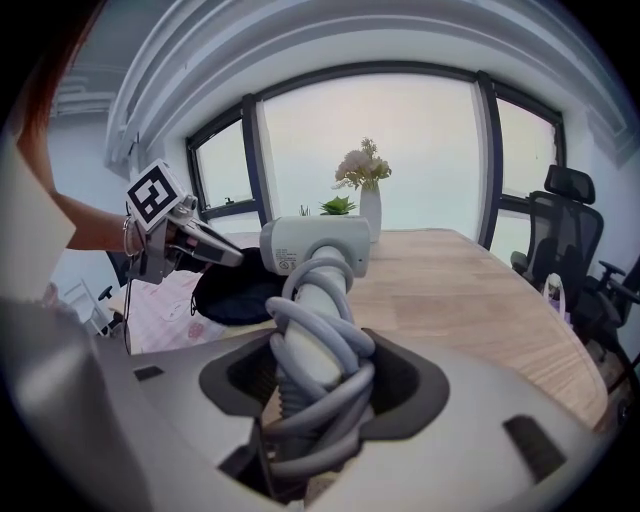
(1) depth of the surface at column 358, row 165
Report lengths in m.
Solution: 0.384 meters
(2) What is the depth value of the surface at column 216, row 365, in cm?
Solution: 4.4 centimeters
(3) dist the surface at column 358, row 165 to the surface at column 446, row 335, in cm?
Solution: 43.4 centimeters
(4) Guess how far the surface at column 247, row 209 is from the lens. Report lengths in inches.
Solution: 48.6 inches
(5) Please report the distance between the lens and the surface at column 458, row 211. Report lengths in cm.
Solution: 81.9 centimeters
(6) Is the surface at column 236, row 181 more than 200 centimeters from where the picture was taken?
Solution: no
